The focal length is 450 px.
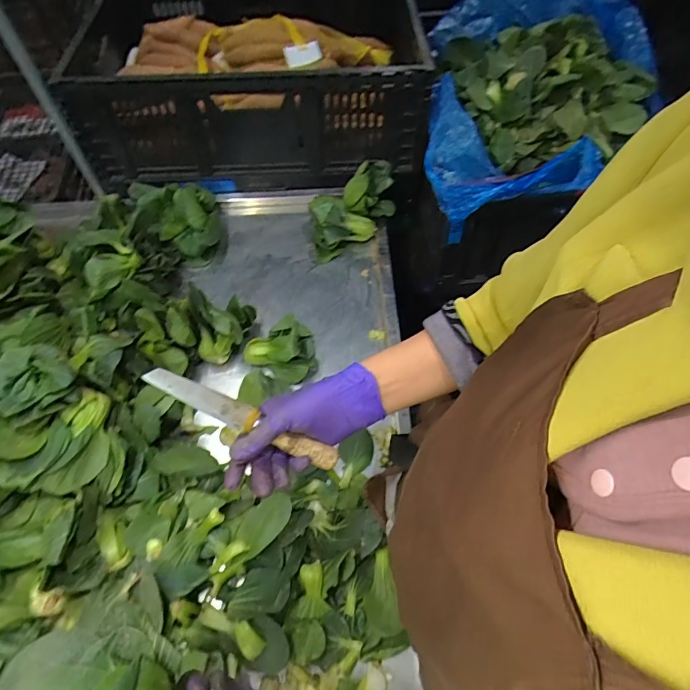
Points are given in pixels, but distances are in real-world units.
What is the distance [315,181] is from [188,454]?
1.818 ft

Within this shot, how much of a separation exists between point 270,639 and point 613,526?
0.434 meters

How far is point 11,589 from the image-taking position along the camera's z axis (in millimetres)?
532

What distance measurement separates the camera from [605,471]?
206 millimetres

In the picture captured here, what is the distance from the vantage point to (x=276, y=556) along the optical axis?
0.528 m

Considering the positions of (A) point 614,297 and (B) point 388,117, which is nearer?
(A) point 614,297

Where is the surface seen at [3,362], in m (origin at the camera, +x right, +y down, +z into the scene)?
(-0.393, 0.020, 0.518)

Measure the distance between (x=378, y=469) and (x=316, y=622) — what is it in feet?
0.652

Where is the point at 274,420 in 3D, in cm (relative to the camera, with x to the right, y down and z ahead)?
(-6.7, 7.1, 42.8)

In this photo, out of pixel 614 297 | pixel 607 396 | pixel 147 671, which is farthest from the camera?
pixel 147 671

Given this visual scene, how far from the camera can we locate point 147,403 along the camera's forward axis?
0.557 meters

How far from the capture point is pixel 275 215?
887mm

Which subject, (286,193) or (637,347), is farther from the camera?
(286,193)

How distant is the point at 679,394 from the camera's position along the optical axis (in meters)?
0.176

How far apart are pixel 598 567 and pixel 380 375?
275mm

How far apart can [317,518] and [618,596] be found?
1.418 feet

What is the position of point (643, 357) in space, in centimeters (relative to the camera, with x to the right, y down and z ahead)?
(12.7, 0.5, 19.1)

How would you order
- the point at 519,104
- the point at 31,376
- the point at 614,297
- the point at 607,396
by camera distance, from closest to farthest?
the point at 607,396 → the point at 614,297 → the point at 31,376 → the point at 519,104

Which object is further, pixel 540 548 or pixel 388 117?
pixel 388 117

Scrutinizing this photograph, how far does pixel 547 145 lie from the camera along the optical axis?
719 mm

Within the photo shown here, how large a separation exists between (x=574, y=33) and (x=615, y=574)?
95.2 centimetres

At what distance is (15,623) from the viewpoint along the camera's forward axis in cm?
47.9

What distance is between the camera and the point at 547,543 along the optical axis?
200 mm
